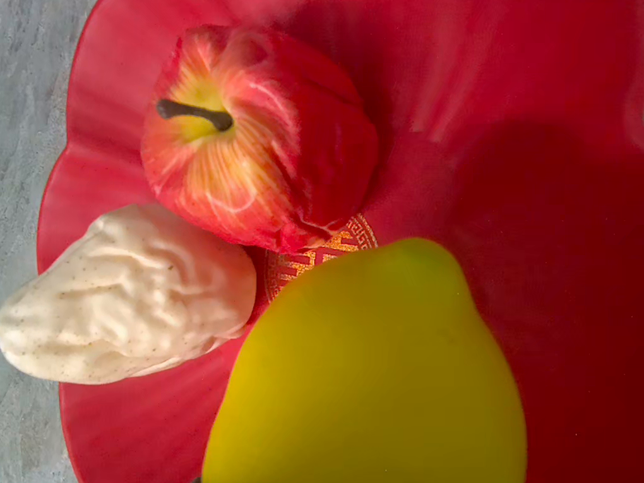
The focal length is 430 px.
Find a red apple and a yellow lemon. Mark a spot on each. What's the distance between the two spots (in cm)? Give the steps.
Red apple: at (261, 137), depth: about 11.1 cm
Yellow lemon: at (362, 479), depth: about 7.1 cm
Offset in the image plane: about 6.8 cm
Depth offset = 11.1 - 7.1 = 4.0 cm
Straight-line distance = sqrt(offset in the image plane^2 + depth offset^2) = sqrt(6.8^2 + 4.0^2) = 7.9 cm
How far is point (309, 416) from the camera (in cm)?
7.3
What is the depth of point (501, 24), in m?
0.12
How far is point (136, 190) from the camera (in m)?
0.20
